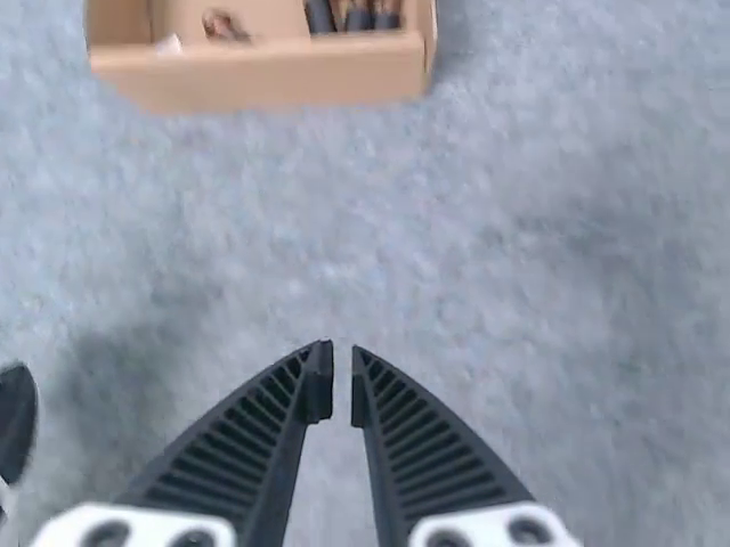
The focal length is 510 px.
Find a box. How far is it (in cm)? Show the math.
Position in the image: (288, 67)
Edges: (89, 56), (432, 56)
Span in pixels = 432 - 89 = 343 px
Physical span ~ 18.8 cm
Depth = focal length * physical span / span in pixels = 510 * 18.8 / 343 = 28.0 cm
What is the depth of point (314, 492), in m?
0.305
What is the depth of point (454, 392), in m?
0.308
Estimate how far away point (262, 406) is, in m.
0.107
